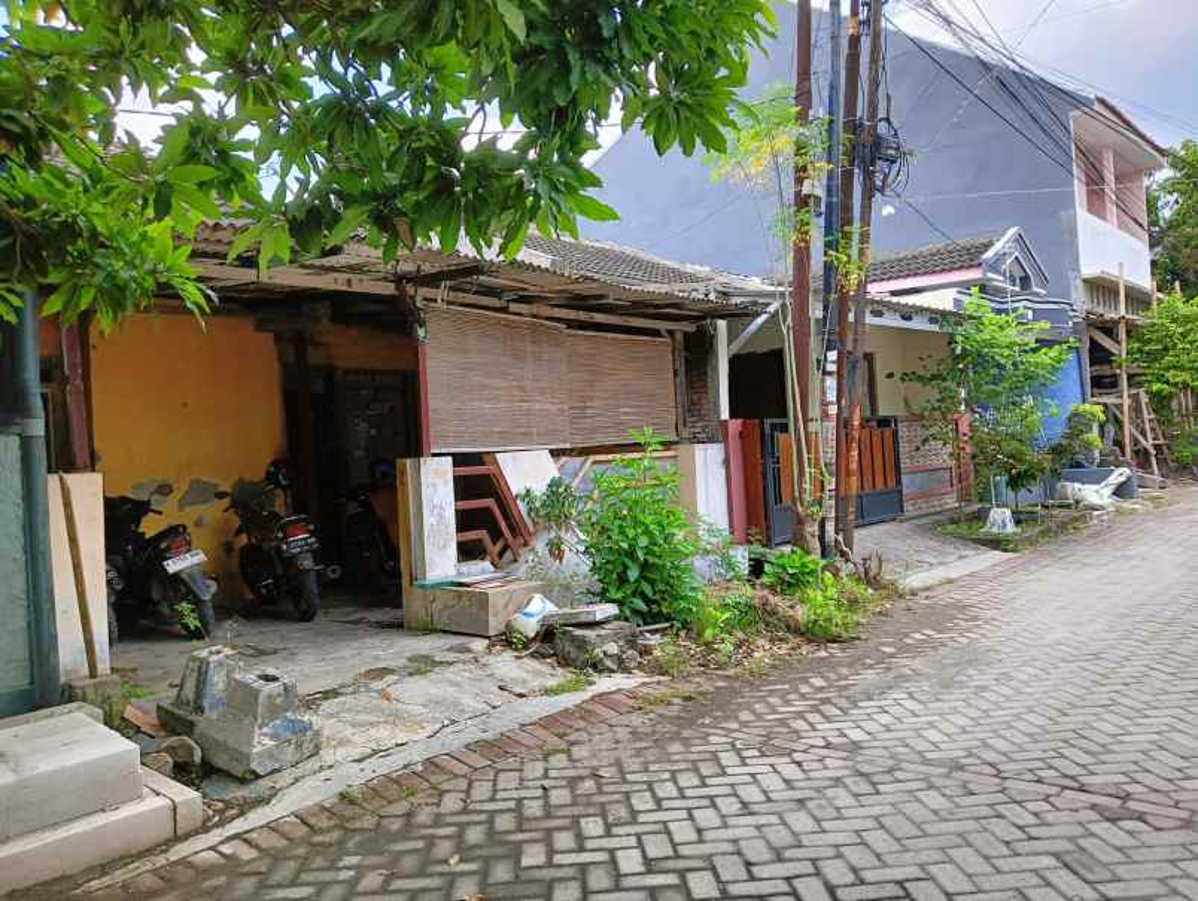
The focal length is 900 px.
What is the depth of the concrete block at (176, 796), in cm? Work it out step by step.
Endpoints: (142, 765), (184, 835)
Actual size ≈ 32.7 cm
Apparent size = sqrt((184 - 142)^2 + (835 - 765)^2) = 82 px
Distance = focal length * actual size / apparent size = 900 * 32.7 / 82 = 358.9 cm
